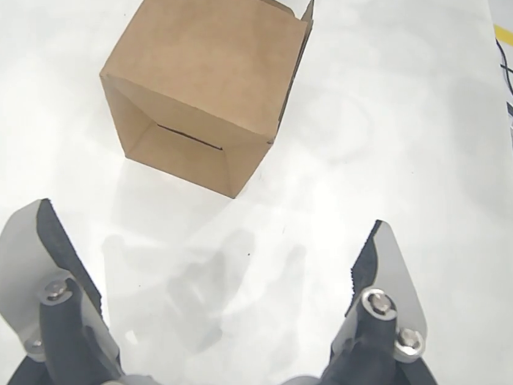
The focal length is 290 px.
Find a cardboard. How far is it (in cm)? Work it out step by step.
Pixel: (199, 73)
Endpoints: (122, 34), (284, 107)
Size in pixels = √((284 - 122)² + (107 - 34)²) = 178 px
Real size ≈ 8.1 cm
Depth = focal length · real size / size in pixels = 290 · 8.1 / 178 = 13.2 cm
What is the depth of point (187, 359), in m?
0.170
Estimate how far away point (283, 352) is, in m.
0.182
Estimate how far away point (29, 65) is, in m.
0.202
